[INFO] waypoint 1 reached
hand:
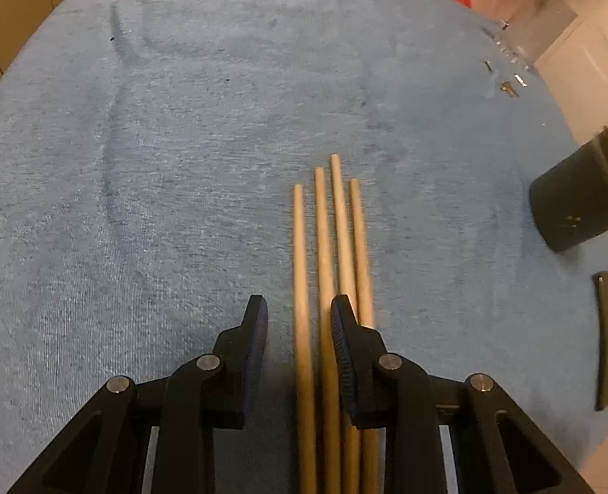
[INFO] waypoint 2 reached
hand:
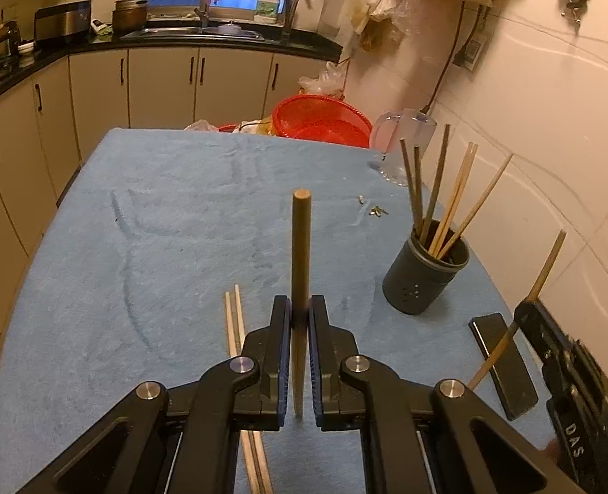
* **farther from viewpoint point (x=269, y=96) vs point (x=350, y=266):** Point (x=269, y=96)
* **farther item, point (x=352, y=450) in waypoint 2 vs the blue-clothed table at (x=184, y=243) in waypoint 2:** The blue-clothed table at (x=184, y=243) in waypoint 2
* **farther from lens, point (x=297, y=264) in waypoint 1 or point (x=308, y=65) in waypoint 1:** Point (x=308, y=65) in waypoint 1
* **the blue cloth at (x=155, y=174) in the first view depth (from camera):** 14.1 centimeters
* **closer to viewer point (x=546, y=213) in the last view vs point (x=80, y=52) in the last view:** Point (x=546, y=213) in the last view
